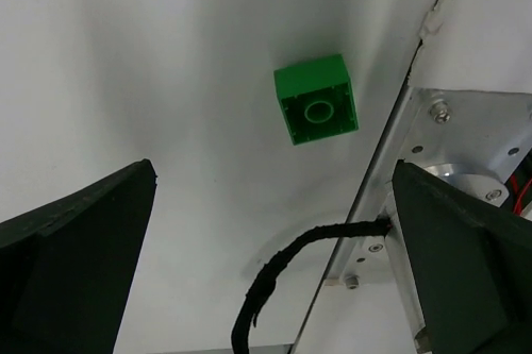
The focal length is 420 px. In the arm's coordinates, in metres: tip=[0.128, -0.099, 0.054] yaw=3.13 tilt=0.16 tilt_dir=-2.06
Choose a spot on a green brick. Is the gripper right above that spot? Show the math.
Green brick: pixel (316, 100)
Spot straight below the gripper: (266, 74)
Offset right in the picture ≈ 0.021 m
Offset up in the picture ≈ -0.001 m
Picture right, in the arm's axes = (cos(yaw), sin(yaw)) = (cos(3.13), sin(3.13)) = (-1.000, 0.012)
Picture up, in the arm's axes = (-sin(yaw), cos(yaw)) = (-0.012, -1.000)
Move = offset right * picture right + offset up * picture up = 0.021 * (-1.000, 0.012) + (-0.001) * (-0.012, -1.000) = (-0.021, 0.001) m
New position = tip + move = (0.128, -0.099) + (-0.021, 0.001) = (0.107, -0.098) m
Length of the move = sqrt((-0.021)^2 + 0.001^2) = 0.021 m
Lined up (within 0.02 m)? 0.021 >= 0.02, so no
